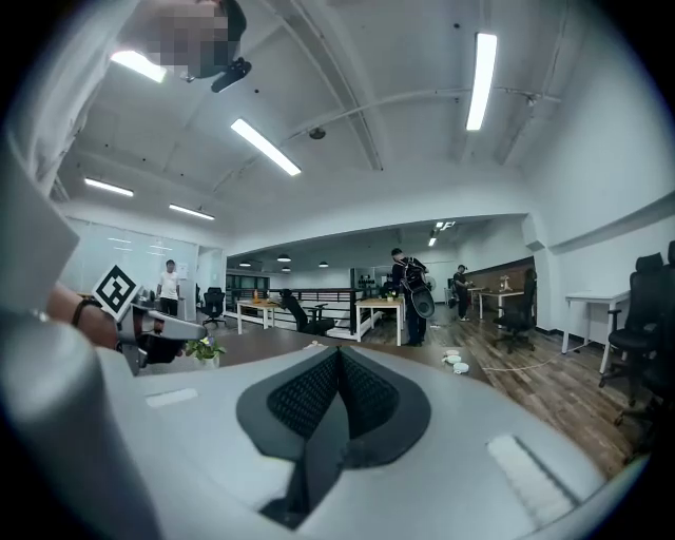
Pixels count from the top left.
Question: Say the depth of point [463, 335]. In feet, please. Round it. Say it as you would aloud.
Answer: Eight feet.

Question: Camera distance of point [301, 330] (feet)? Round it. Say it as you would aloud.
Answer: Seven feet.

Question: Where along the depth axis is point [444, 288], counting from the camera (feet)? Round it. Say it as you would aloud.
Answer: Fifteen feet.

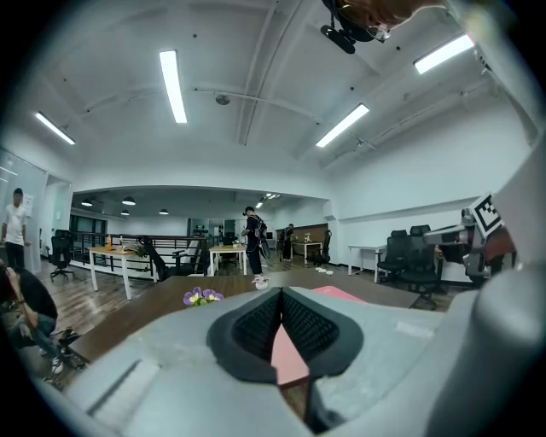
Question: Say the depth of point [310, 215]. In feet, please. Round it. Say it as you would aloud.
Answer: Fifteen feet.

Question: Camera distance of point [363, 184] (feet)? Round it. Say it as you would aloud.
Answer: Nine feet.

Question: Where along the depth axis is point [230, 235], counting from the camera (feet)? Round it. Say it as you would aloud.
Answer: Twelve feet.

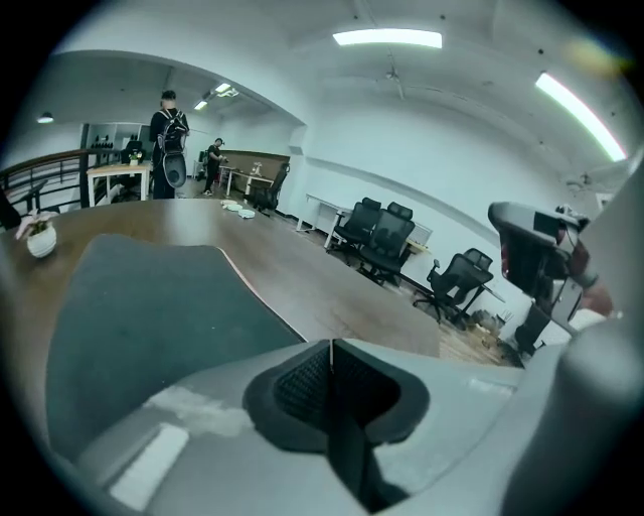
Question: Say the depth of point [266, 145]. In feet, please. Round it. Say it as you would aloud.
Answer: Ten feet.

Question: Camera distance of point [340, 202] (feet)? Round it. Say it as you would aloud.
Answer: Nine feet.

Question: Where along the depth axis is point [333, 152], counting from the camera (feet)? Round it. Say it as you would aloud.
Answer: Eight feet.

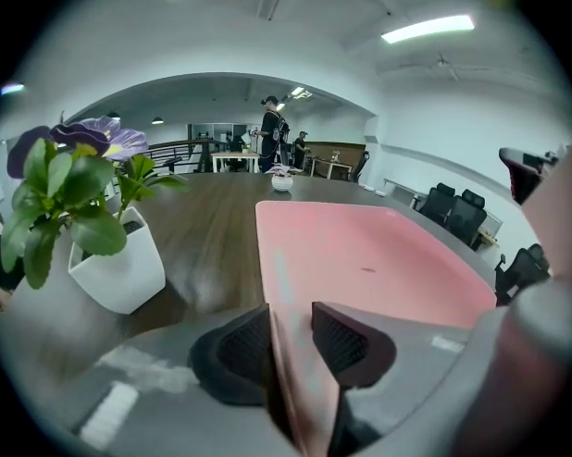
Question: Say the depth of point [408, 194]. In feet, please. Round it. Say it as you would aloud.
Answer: Seven feet.

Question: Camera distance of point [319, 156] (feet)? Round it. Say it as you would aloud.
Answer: Sixteen feet.

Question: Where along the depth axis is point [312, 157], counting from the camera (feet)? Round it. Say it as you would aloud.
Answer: Sixteen feet.

